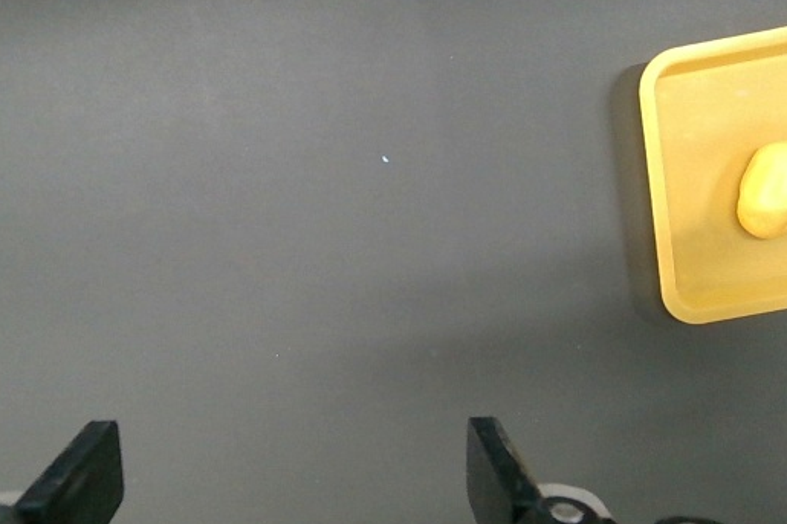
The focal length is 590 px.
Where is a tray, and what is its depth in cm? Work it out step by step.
Pixel: (680, 190)
Opposite edges: (726, 39), (753, 313)
Size in the image = √((753 - 726)² + (313 - 39)²) = 275 px
True size ≈ 25.7 cm
Depth = focal length · true size / size in the image = 590 · 25.7 / 275 = 55.1 cm
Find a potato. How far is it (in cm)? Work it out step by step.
Pixel: (777, 188)
Opposite edges: (776, 142), (776, 237)
Size in the image = 237 - 142 = 95 px
True size ≈ 8.8 cm
Depth = focal length · true size / size in the image = 590 · 8.8 / 95 = 54.7 cm
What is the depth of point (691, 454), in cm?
60.9
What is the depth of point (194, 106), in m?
0.567
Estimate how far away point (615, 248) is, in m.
0.582
